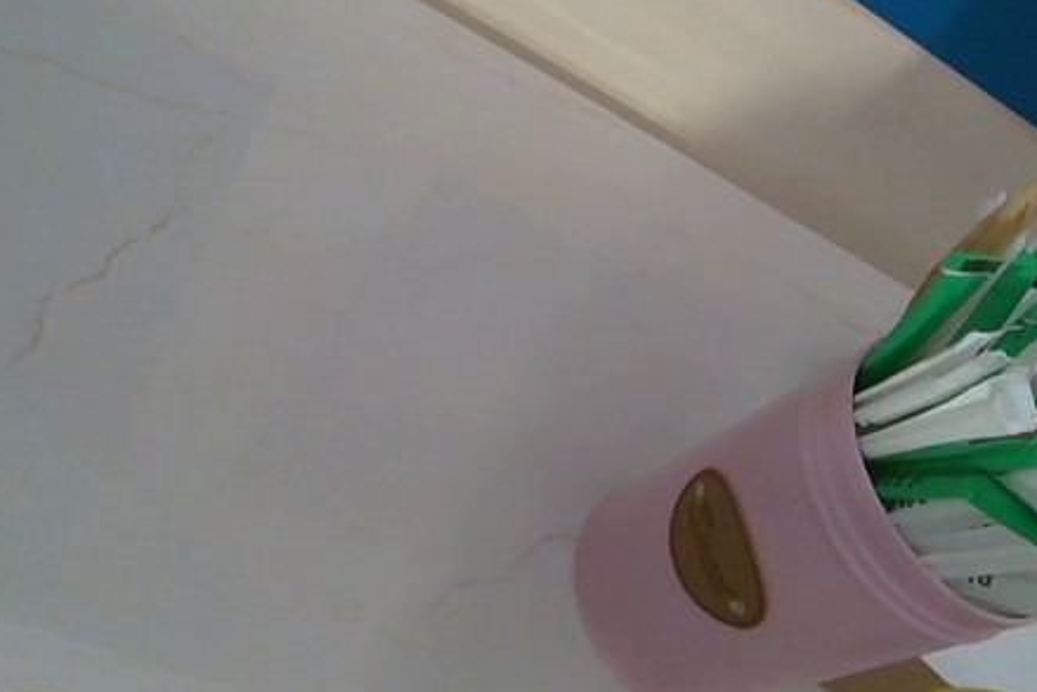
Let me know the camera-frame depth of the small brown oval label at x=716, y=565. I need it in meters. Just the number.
0.329
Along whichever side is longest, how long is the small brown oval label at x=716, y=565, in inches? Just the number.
2.1
